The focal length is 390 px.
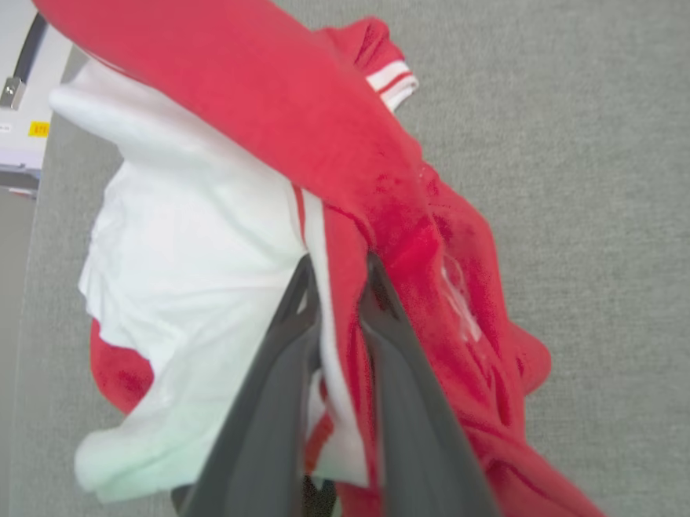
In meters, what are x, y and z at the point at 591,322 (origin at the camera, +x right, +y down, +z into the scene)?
(0.098, 0.026, 0.158)

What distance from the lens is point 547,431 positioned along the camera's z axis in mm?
154

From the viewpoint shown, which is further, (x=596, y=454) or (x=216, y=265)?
(x=596, y=454)

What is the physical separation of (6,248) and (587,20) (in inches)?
33.35

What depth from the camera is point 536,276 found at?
0.163 metres

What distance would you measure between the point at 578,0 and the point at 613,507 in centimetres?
22.5

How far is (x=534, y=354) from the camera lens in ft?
0.492

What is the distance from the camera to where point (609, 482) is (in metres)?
0.150

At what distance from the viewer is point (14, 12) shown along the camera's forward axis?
485 mm

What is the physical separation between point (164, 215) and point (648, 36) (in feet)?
0.750

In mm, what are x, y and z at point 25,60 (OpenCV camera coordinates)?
(-427, -265, 463)

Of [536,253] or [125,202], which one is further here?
[536,253]

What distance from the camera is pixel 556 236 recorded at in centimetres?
16.4

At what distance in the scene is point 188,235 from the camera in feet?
0.401

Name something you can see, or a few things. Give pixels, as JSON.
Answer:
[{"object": "garment", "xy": [262, 86]}, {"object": "yellow label", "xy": [39, 130]}]

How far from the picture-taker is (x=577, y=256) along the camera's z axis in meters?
0.162

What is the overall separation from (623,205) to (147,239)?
0.615 ft

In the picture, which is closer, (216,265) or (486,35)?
(216,265)
